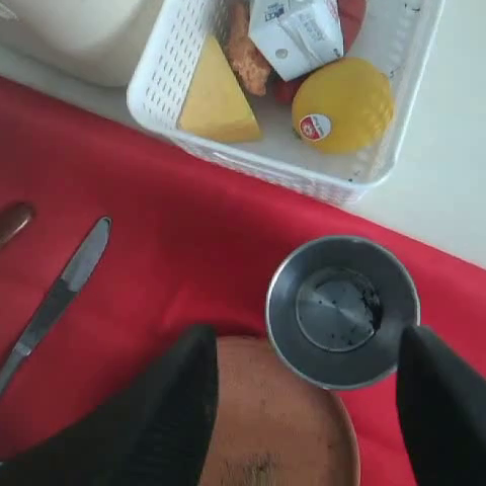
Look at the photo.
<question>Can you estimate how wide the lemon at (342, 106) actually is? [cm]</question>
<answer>6.3</answer>
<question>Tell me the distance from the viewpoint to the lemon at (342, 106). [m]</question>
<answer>0.298</answer>
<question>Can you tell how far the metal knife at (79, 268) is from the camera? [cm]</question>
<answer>33.9</answer>
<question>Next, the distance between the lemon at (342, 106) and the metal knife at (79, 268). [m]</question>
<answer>0.206</answer>
